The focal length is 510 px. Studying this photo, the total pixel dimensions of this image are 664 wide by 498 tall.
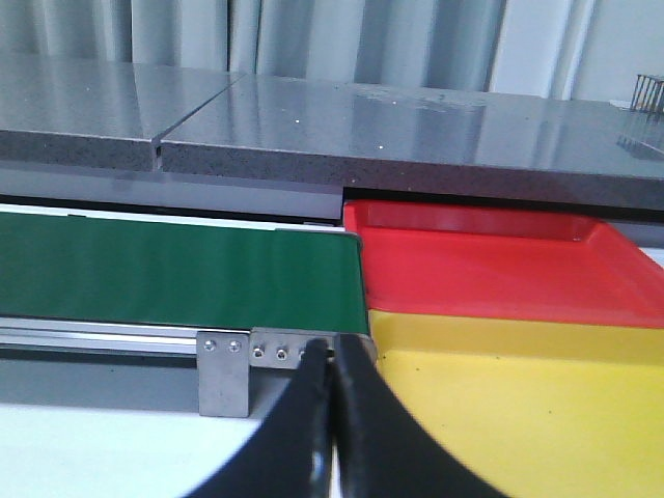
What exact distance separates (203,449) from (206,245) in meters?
0.162

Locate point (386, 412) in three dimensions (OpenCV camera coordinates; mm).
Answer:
(9, 28, 82)

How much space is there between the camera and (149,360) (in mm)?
394

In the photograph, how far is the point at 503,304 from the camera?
498 millimetres

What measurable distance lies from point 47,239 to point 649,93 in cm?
112.1

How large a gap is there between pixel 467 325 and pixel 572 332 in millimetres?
85

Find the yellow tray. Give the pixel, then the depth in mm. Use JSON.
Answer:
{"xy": [519, 394], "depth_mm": 382}

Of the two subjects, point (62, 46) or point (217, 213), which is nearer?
point (217, 213)

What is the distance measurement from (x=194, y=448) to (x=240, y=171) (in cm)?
35.9

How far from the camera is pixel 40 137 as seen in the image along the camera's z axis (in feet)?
1.959

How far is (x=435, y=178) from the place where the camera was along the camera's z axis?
60.7 cm

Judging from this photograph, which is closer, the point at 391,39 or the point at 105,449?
the point at 105,449

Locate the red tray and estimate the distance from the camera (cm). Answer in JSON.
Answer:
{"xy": [488, 260], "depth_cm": 58.0}

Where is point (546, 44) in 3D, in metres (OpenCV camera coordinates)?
(0.500, -0.444, 1.186)

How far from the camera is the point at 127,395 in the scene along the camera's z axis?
1.180 feet

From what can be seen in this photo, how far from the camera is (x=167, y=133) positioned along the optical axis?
64.7cm

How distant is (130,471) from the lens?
30.4cm

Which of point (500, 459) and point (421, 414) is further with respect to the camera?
point (421, 414)

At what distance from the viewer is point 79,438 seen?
0.323 meters
